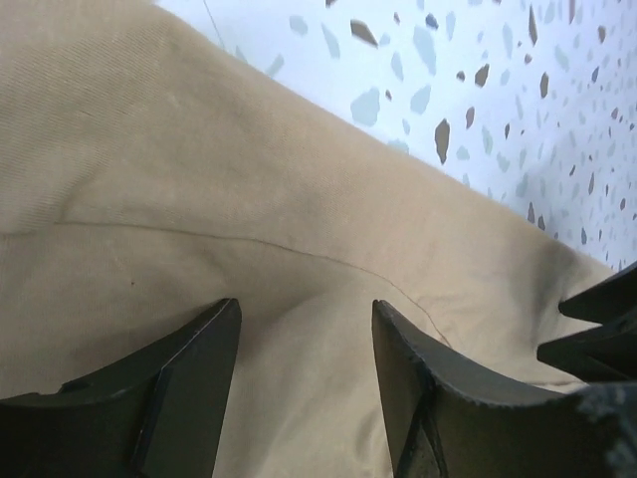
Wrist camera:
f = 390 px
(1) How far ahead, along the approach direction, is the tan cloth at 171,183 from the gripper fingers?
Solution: 1.6 centimeters more.
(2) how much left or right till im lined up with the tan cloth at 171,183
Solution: Roughly 4.1 centimeters to the left.
